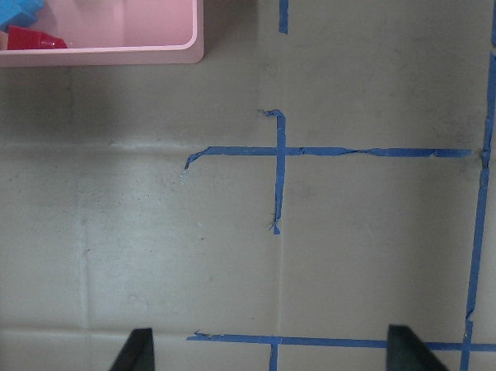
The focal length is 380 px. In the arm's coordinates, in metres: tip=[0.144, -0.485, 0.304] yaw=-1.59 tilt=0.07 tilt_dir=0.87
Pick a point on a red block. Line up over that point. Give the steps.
Red block: at (21, 39)
Where the gripper would land: (264, 227)
Offset right in the image: about -0.267 m
Offset up in the image: about 0.222 m
Image right, in the arm's axes = (cos(yaw), sin(yaw)) = (cos(-1.59), sin(-1.59)) = (-0.019, -1.000)
Image up, in the arm's axes = (-sin(yaw), cos(yaw)) = (1.000, -0.019)
Move = offset right * image right + offset up * image up = -0.267 * (-0.019, -1.000) + 0.222 * (1.000, -0.019) = (0.227, 0.263) m
Target = tip + move = (0.144, -0.485) + (0.227, 0.263) = (0.371, -0.222) m
Length of the move = sqrt(0.227^2 + 0.263^2) = 0.347 m
Lined up before the move (within 0.02 m)? 0.347 >= 0.02, so no
